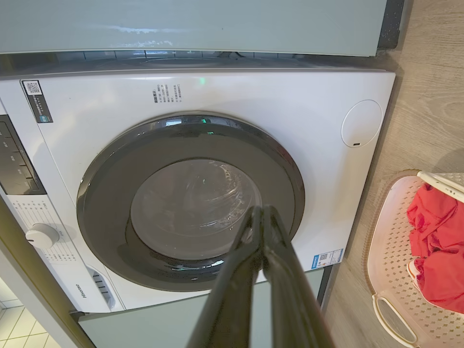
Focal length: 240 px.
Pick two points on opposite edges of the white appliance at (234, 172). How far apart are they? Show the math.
Real size: about 80.7 cm
Opposite edges: (4, 198), (370, 158)
Apparent size = sqrt((370 - 4)^2 + (198 - 158)^2) = 368 px
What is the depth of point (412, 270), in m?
0.496
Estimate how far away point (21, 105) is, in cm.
38.2
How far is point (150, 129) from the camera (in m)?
0.408
